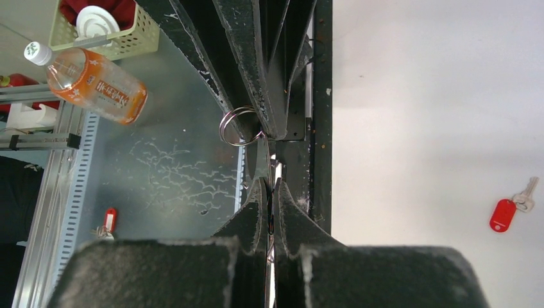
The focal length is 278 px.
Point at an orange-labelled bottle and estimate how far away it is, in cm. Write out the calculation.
Location: (89, 80)
Endpoints: (73, 104), (95, 52)
Size in pixels = √((95 − 73)² + (104 − 52)²) = 56 px
Actual size ≈ 9.3 cm
Distance = focal length × actual size / size in pixels = 278 × 9.3 / 56 = 46.2 cm
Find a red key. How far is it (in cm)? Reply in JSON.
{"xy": [503, 214], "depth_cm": 38.4}
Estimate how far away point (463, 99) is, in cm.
43.5
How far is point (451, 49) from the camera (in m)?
0.456
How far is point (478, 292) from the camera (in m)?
0.030
